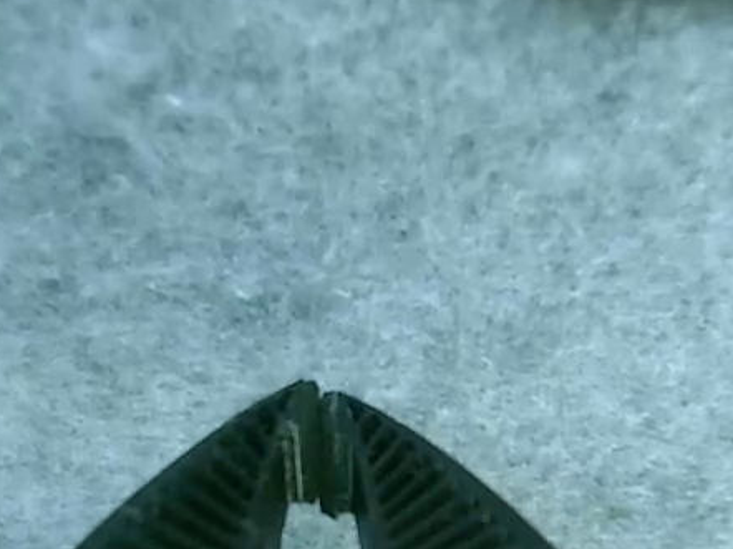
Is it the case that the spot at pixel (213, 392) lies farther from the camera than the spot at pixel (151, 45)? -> Yes
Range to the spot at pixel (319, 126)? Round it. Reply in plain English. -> That's 4in.
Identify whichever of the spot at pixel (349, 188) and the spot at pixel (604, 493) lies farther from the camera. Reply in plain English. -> That's the spot at pixel (604, 493).
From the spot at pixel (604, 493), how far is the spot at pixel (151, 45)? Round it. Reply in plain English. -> Somewhere around 4in.
